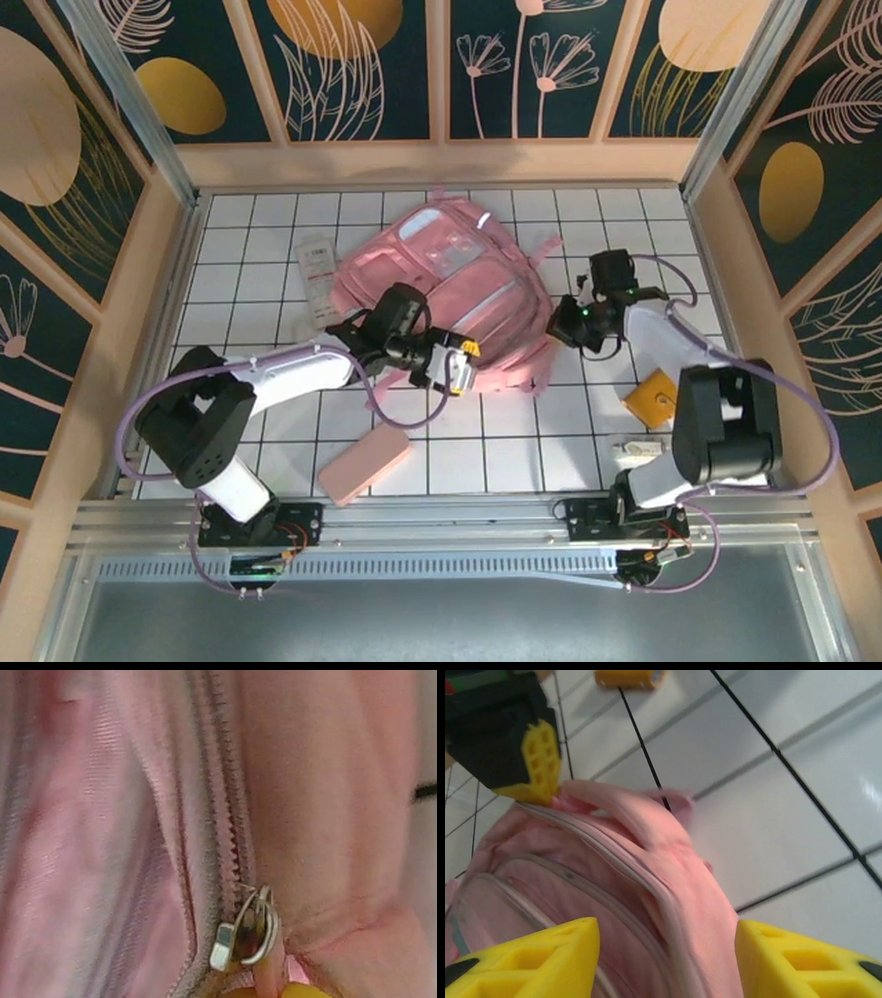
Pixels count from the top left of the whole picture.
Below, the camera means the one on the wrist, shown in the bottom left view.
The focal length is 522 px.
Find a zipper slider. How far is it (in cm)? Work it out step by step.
Location: (245, 934)
Edge pixels: (223, 972), (271, 895)
Size in pixels = √((271 − 223)² + (972 − 895)²) = 91 px
Physical size ≈ 1.4 cm
Distance from the camera = focal length × physical size ÷ size in pixels = 522 × 1.4 ÷ 91 = 8.0 cm
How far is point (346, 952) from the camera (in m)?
0.108
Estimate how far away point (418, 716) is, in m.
0.132
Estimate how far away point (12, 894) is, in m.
0.136
